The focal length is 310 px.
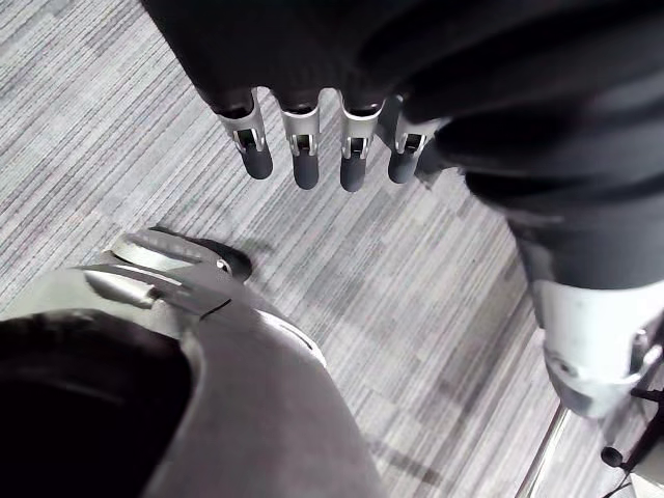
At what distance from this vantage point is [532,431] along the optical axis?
2.964 ft

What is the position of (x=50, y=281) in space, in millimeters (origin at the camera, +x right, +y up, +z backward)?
(-151, -12, -163)

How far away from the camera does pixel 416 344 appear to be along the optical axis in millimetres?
736

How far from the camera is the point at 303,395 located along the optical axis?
0.440 feet

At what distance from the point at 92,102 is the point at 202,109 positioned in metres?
0.16

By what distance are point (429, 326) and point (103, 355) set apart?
71.0cm

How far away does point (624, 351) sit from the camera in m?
0.09

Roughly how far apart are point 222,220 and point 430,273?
46.6 cm

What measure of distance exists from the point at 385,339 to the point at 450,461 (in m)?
0.38

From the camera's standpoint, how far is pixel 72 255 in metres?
0.49

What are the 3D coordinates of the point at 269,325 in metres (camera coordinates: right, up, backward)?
(-0.041, -0.038, -0.177)

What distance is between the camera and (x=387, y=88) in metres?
0.07

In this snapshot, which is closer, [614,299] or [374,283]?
[614,299]

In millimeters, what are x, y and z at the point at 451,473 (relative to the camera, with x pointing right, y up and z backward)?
(278, -544, -798)

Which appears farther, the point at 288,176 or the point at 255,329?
the point at 288,176

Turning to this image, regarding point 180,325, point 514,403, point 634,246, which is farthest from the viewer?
point 514,403

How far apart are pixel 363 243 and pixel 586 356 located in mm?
582

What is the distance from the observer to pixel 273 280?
1.983ft

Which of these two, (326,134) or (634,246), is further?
(326,134)

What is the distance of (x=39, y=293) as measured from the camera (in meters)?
0.15

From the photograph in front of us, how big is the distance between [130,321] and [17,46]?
603 millimetres

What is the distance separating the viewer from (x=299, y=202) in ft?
2.02

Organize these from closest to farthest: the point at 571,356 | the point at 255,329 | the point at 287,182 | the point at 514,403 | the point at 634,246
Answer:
the point at 634,246
the point at 571,356
the point at 255,329
the point at 287,182
the point at 514,403
